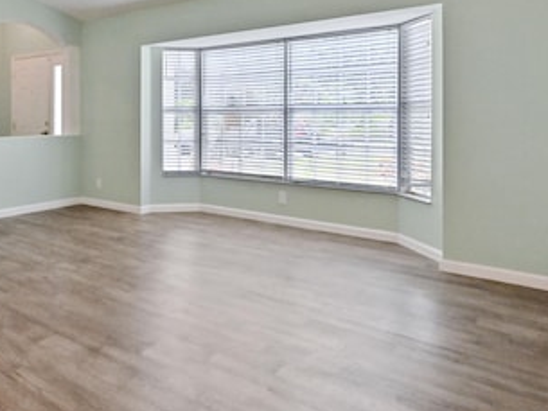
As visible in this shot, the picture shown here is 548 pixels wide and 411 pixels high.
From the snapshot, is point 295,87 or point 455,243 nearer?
point 455,243

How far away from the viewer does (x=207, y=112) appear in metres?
5.89

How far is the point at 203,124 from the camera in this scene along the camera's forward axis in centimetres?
593

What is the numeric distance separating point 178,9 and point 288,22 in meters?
1.49

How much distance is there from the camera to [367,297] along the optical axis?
345 cm

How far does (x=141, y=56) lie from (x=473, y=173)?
12.7 feet

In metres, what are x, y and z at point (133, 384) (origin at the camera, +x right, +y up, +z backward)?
(-0.65, -0.80, -2.13)

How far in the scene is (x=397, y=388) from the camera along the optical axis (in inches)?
92.8

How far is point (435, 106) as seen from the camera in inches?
160

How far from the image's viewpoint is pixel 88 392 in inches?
80.5

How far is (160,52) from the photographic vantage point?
5.67m

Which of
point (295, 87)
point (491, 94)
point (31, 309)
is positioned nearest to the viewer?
point (31, 309)

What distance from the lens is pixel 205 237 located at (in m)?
4.78

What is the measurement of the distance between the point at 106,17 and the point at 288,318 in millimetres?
4790

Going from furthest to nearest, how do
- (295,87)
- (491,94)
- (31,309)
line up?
(295,87)
(491,94)
(31,309)

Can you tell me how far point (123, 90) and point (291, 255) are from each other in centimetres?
319

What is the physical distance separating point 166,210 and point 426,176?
121 inches

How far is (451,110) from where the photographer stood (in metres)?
3.94

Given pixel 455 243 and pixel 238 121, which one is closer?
pixel 455 243

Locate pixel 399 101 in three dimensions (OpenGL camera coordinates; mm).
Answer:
(1150, 1024, -4718)

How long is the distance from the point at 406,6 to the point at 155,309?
315 cm

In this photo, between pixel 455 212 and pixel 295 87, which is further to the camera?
pixel 295 87

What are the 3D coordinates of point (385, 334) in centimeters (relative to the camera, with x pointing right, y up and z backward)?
(57, -69, -290)
